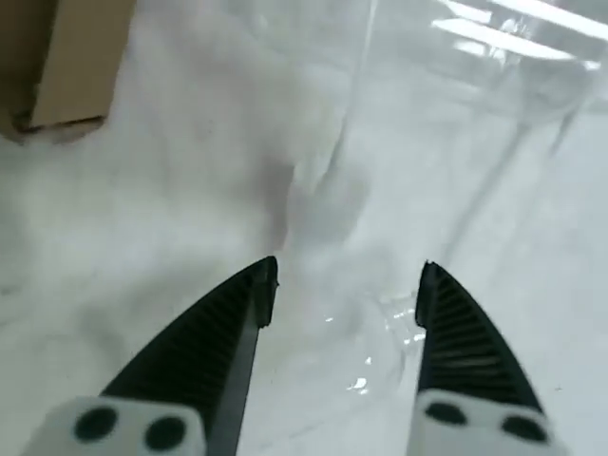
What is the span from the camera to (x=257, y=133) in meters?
0.158

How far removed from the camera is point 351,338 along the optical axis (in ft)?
0.589

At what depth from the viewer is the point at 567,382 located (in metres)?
0.188

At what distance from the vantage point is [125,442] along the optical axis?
0.227 ft

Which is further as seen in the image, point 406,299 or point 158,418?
point 406,299

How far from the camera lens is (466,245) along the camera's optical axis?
0.573 ft

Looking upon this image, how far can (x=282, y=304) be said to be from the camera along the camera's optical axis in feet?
0.567

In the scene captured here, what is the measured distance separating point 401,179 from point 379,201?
0.040 ft

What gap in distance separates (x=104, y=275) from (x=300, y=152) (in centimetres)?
8.9

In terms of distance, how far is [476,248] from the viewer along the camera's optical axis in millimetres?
175

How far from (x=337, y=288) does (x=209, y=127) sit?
8.0cm

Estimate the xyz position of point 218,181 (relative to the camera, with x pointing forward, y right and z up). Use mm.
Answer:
(161, -35, 17)

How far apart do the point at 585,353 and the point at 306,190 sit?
140mm

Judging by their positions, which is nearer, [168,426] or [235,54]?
[168,426]

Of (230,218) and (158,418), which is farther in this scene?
(230,218)

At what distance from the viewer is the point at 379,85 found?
15.8 cm

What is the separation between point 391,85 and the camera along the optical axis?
0.158 metres

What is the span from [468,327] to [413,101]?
0.092 metres

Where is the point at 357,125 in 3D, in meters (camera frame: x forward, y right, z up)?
(0.161, 0.017, 0.038)

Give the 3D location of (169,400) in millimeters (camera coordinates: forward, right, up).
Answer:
(83, -27, -33)
